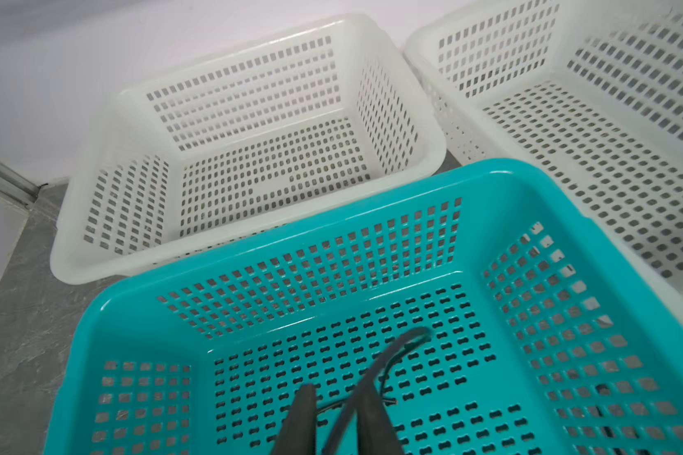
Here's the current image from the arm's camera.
Is the teal basket at [559, 388] farther from or closer to the camera than the white basket at [291, 125]? State which.

Closer

left or right: which way does the teal basket at [559, 388] go to reach the white basket at [291, 125]?

Left

Toward the teal basket at [559, 388] in the image: is the white basket at [291, 125] moved up or down?

Down

